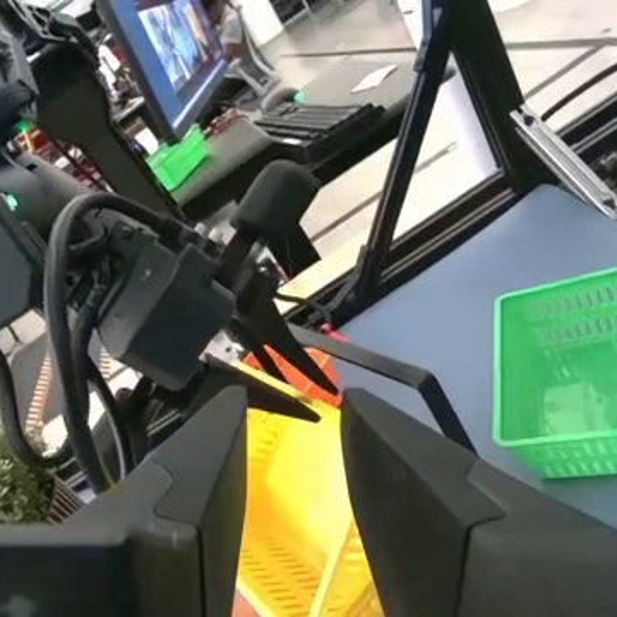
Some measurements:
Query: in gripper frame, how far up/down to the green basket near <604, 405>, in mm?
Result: down 138
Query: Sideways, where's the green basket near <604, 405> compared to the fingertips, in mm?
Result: right 242
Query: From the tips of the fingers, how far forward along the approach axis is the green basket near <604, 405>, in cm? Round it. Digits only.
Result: 25
